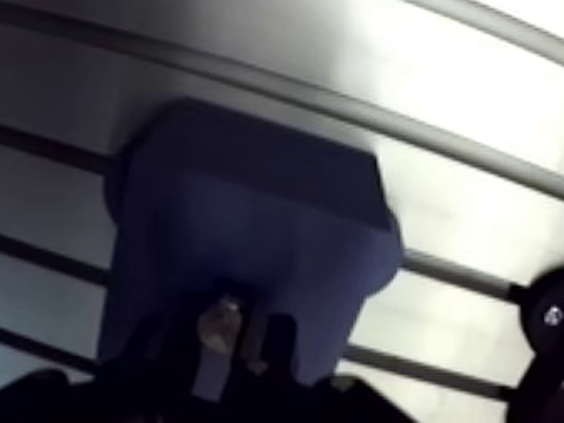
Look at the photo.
Input: quick check: pixel [543, 136] or pixel [238, 326] closer to cam?
Output: pixel [238, 326]
Input: distance from pixel [544, 86] to pixel [293, 196]? [centimetres]
Output: 11.4cm
Input: How far is pixel [265, 208] from pixel [543, 136]? [centimetres]
Output: 12.2cm
